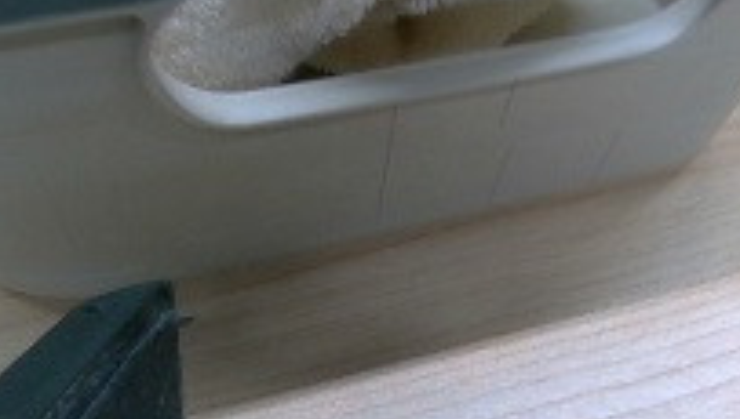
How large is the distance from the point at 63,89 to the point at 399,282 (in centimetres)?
8.2

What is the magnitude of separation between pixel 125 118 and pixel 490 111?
0.192 feet

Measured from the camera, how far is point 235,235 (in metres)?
0.148

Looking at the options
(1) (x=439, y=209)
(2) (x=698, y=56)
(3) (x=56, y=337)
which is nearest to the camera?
(3) (x=56, y=337)

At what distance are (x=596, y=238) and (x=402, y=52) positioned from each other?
72mm

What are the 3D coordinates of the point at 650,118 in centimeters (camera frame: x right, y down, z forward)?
(5.5, -1.8, 15.7)

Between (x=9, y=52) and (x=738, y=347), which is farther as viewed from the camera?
(x=738, y=347)

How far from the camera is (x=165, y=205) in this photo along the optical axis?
13.3 centimetres

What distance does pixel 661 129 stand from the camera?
16.3 centimetres

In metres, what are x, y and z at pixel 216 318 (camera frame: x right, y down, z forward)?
(-0.030, 0.022, 0.156)

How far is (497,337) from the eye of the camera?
157 mm

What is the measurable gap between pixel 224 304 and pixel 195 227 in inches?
0.91

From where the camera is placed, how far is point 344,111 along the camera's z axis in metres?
0.119

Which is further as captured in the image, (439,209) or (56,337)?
(439,209)

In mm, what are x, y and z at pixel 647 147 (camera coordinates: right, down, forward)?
(59, -13, 168)

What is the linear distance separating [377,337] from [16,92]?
0.081m

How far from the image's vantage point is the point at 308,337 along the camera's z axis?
0.155 m

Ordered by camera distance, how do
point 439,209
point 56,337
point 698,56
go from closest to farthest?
point 56,337 → point 698,56 → point 439,209

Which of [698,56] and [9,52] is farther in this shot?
[698,56]

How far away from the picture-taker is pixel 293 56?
0.119 m

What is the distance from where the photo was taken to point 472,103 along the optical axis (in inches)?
5.16

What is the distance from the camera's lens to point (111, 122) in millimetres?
111

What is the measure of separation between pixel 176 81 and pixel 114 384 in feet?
0.152
